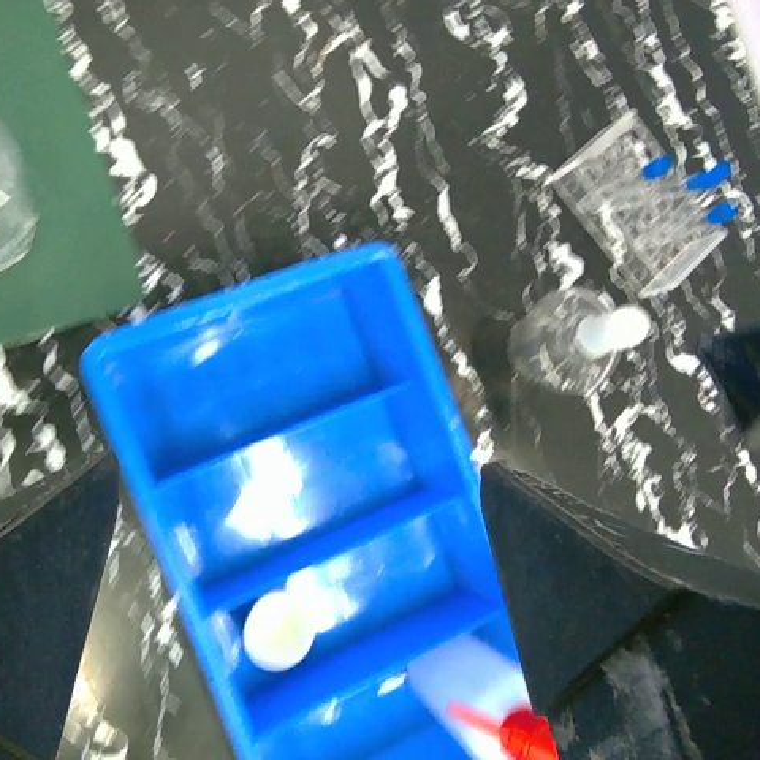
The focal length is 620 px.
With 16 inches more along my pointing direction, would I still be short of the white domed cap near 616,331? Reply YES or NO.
NO.
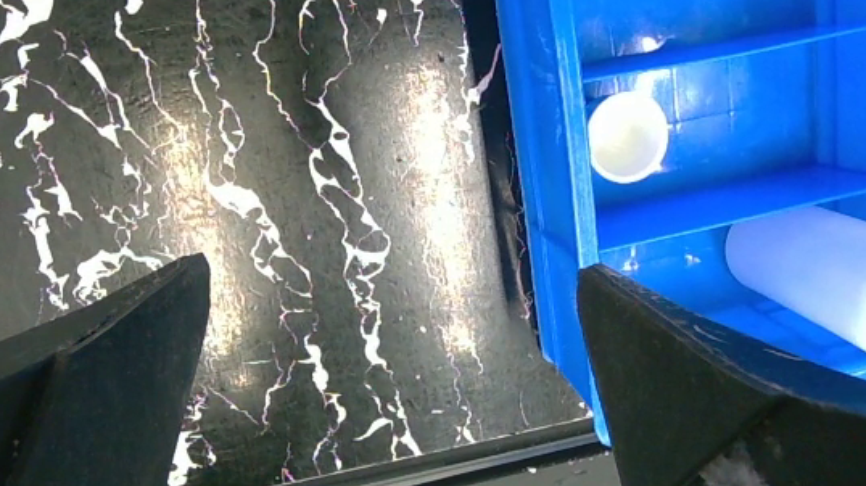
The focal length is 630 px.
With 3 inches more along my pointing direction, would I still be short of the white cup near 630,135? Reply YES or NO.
YES.
